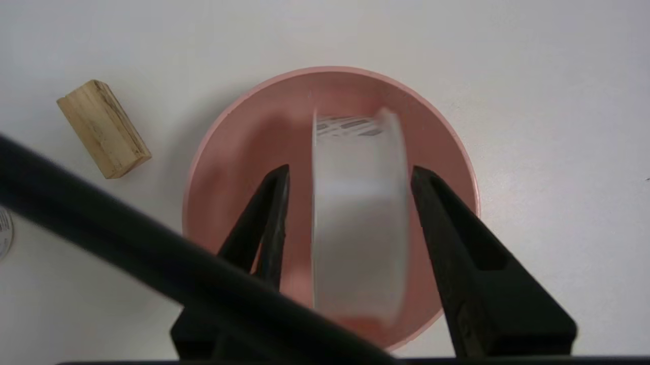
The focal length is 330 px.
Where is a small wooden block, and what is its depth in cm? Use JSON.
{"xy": [103, 129], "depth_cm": 22.1}
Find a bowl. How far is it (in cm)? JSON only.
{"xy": [244, 132], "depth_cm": 18.4}
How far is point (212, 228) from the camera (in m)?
0.182
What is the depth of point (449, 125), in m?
0.167
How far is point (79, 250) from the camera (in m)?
0.236
